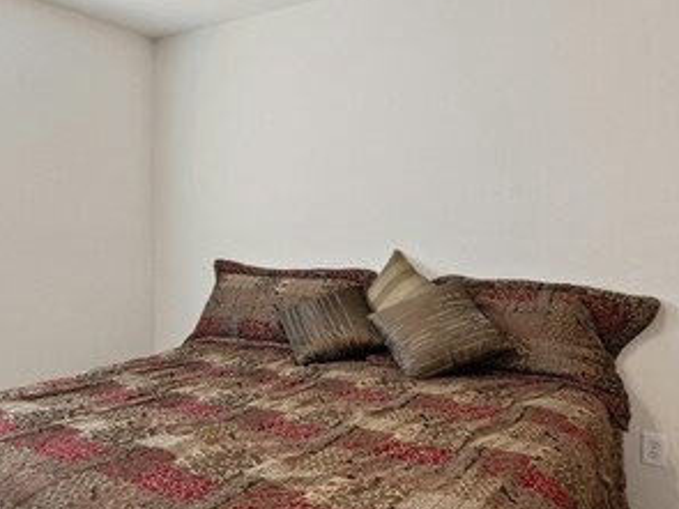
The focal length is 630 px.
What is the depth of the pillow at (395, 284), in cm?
277.0
